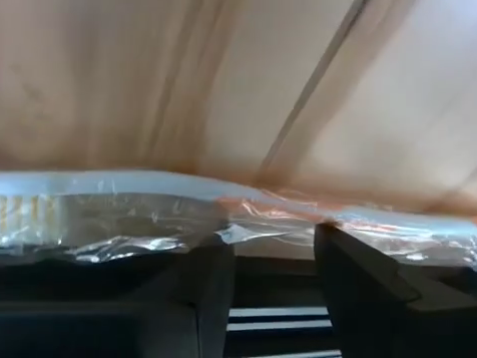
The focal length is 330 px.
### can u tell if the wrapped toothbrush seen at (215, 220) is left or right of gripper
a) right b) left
b)

